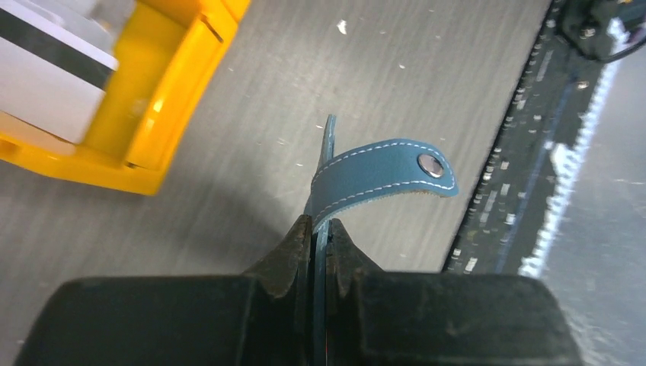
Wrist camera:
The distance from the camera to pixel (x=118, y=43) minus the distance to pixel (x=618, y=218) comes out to -8.7 inches.
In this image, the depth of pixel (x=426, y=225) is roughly 12.2 inches.
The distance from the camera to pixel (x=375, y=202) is 11.3 inches.
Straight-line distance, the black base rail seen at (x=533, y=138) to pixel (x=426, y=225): 6.4 inches.
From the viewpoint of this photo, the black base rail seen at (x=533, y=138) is 13.9 inches away.
